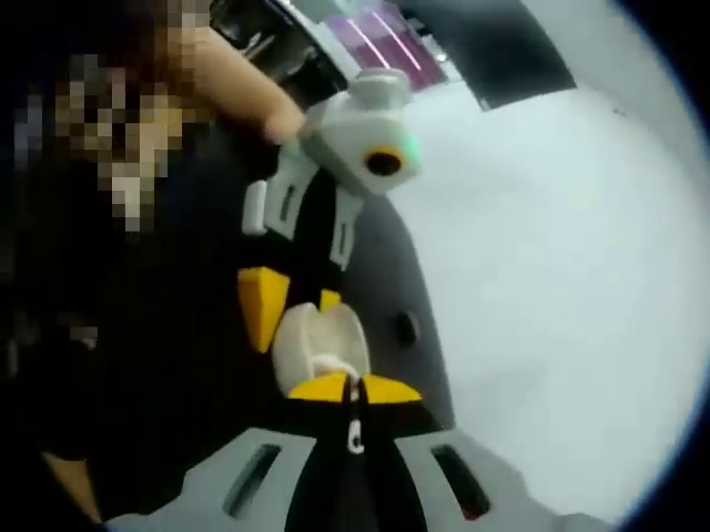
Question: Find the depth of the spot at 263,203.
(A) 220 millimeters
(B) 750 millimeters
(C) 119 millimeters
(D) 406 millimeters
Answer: C

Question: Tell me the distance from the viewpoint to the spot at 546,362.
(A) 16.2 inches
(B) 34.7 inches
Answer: A

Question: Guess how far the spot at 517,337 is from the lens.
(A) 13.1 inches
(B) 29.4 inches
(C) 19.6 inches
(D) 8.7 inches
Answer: C

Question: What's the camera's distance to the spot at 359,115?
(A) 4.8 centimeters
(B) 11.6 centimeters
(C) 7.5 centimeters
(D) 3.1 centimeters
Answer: B

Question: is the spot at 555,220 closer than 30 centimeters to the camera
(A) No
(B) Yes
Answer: A

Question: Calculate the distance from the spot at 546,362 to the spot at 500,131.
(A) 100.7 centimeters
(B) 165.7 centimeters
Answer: A

